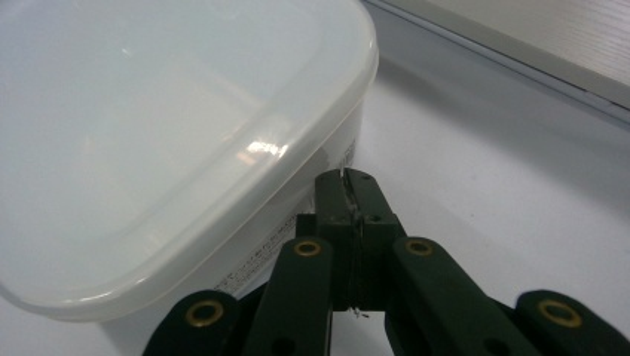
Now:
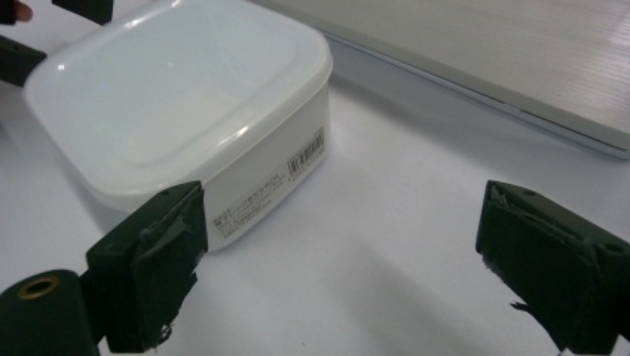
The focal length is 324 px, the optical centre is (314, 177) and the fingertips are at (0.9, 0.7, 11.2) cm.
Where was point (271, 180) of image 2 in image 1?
[286, 223]
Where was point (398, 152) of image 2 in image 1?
[445, 158]
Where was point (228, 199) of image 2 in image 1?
[229, 265]
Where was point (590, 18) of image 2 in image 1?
out of view
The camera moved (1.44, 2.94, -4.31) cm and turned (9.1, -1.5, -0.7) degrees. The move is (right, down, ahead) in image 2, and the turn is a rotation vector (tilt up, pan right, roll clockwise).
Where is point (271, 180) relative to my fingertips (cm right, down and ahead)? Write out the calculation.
Same point in image 1: (286, 223)
Lens distortion: small
Without the rotation = (286, 223) rotated by (-9.1, 1.5, 0.7) degrees = (293, 277)
Shift in y = 277 - 180 = 97 px
Pixels from centre = 277 - 177 = 100 px
Depth = (focal length * move down - pixels from centre * move ahead) / shift = (324 * 2.94 - 100 * (-4.31)) / 97 = (952.56 - (-431)) / 97 = 1383.56 / 97 = 14.3 cm
Right of the camera = (x - centre x) * depth / focal length = (271 - 314) * 14.3 / 324 = -1.9 cm
Down from the camera = (y - centre y) * depth / focal length = (180 - 177) * 14.3 / 324 = 0.1 cm
From the fingertips = (right, down, depth) - fingertips = (-1.9, 0.1, 14.3) - (0.9, 0.7, 11.2) = (-2.8, -0.6, 3.1) cm
If I closed now, would that point be between the fingertips? no
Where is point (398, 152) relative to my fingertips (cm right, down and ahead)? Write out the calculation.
Same point in image 1: (445, 158)
Lens distortion: small
Without the rotation = (445, 158) rotated by (-9.1, 1.5, 0.7) degrees = (455, 211)
Shift in y = 211 - 152 = 59 px
Pixels from centre = 211 - 177 = 34 px
Depth = (focal length * move down - pixels from centre * move ahead) / shift = (324 * 2.94 - 34 * (-4.31)) / 59 = (952.56 - (-146.54)) / 59 = 1099.1 / 59 = 18.6 cm
Right of the camera = (x - centre x) * depth / focal length = (398 - 314) * 18.6 / 324 = 4.8 cm
Down from the camera = (y - centre y) * depth / focal length = (152 - 177) * 18.6 / 324 = -1.4 cm
From the fingertips = (right, down, depth) - fingertips = (4.8, -1.4, 18.6) - (0.9, 0.7, 11.2) = (3.9, -2.1, 7.4) cm
If I closed now, would that point be between the fingertips? no
